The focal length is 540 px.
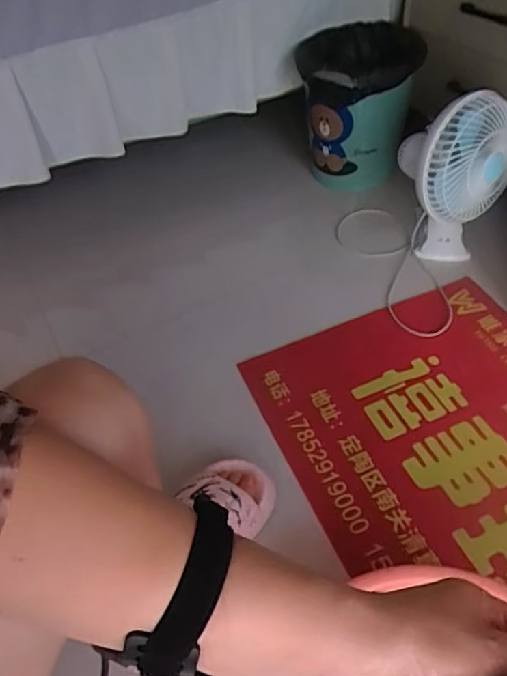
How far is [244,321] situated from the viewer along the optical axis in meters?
1.274

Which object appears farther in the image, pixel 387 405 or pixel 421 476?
pixel 387 405

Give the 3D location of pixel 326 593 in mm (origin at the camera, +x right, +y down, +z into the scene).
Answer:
(35, 123, 259)

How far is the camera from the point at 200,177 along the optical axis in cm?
131.5

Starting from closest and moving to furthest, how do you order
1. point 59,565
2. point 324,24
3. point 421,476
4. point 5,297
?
point 59,565 → point 421,476 → point 324,24 → point 5,297

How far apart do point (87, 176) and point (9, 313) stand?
0.390m

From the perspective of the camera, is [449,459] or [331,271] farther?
[331,271]

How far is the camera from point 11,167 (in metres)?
1.239

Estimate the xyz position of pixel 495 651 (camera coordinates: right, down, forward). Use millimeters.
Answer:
(115, 149, 257)

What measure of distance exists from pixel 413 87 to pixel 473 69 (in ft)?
0.406

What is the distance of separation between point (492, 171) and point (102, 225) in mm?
820

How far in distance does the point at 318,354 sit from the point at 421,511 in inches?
12.35

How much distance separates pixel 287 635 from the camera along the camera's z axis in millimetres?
251

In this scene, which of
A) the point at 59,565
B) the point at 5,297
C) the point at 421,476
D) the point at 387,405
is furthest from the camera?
the point at 5,297

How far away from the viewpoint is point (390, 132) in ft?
3.812

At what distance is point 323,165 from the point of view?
1.264 meters

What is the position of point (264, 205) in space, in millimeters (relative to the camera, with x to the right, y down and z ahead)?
(29, -347, 1411)

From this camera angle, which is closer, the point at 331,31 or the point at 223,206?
the point at 331,31

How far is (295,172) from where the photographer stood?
135.8 centimetres

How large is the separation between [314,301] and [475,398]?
452mm

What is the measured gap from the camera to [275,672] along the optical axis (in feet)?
0.823

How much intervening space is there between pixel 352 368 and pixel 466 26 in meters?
0.676

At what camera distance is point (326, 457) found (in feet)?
2.712
